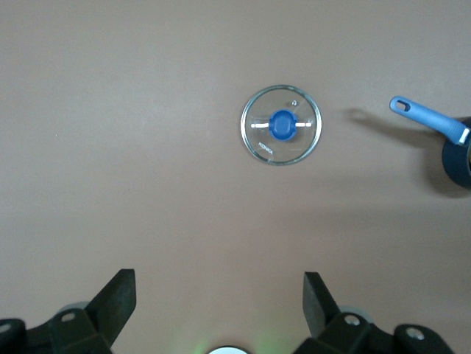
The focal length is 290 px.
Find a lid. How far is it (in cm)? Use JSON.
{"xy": [280, 122], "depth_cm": 57.1}
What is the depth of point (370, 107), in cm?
61.1
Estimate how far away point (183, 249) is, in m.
0.681
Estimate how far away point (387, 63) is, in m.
0.597
